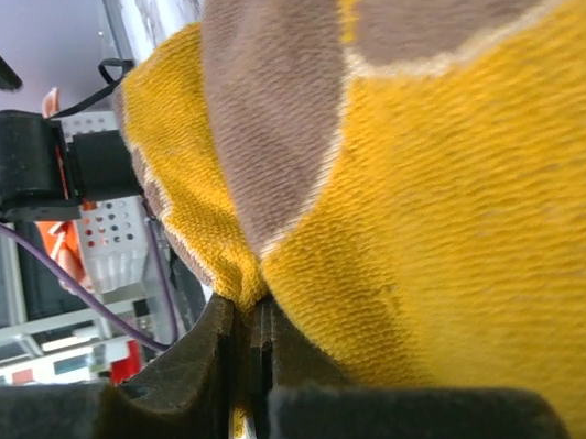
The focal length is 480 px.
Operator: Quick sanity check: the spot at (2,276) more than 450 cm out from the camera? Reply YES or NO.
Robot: NO
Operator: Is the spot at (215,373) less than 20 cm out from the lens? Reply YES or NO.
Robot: YES
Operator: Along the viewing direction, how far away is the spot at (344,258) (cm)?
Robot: 9.5 cm
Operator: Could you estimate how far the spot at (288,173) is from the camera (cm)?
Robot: 9.9 cm
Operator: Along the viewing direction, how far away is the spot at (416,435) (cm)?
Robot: 3.1 cm
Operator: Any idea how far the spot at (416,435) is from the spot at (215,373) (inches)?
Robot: 2.1 in
